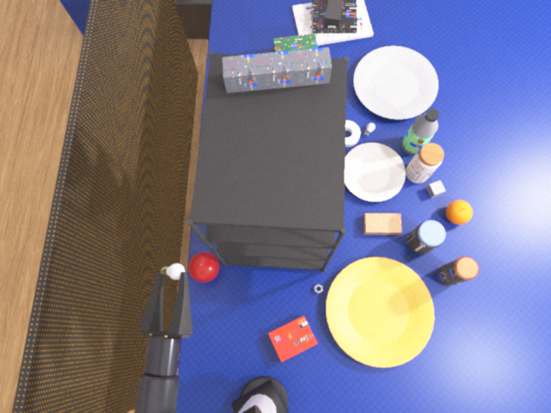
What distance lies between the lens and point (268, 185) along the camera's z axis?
71.8 cm

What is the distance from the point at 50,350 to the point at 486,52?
1373mm

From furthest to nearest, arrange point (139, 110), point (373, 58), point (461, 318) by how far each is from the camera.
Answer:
point (139, 110) → point (373, 58) → point (461, 318)

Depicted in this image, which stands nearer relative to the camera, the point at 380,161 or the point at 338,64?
the point at 338,64

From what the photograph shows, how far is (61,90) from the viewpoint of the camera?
220.9 centimetres

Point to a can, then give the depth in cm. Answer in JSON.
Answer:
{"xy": [457, 271], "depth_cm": 96.5}

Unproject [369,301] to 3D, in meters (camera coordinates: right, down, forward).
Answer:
(0.233, 0.235, 1.077)

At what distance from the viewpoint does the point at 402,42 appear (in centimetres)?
129.6

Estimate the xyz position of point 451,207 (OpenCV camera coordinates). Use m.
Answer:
(0.443, 0.003, 1.096)

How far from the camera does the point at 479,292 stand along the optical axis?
108.0 cm

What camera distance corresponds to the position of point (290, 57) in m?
0.732

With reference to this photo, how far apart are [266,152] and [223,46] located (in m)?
0.708

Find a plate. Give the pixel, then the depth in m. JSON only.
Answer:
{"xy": [374, 172], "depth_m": 1.175}

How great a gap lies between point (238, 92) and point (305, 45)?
0.531 m

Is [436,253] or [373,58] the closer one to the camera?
[436,253]

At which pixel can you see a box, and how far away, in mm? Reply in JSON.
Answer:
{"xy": [276, 70], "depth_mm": 725}

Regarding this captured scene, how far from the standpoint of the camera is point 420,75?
1.252 meters

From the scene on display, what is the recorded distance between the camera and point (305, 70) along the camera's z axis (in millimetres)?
725

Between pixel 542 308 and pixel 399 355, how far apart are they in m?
0.379

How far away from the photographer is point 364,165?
1.181 meters
